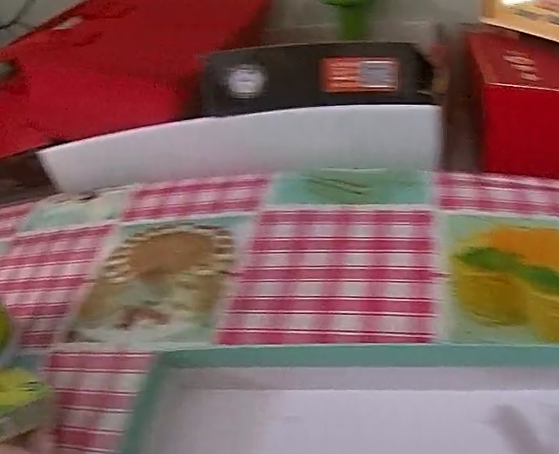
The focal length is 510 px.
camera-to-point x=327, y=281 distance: 301 millimeters
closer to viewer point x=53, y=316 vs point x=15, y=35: point x=53, y=316
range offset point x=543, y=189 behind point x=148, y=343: 46 millimeters
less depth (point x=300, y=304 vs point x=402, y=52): point x=300, y=304
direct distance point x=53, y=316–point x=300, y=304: 183 millimeters
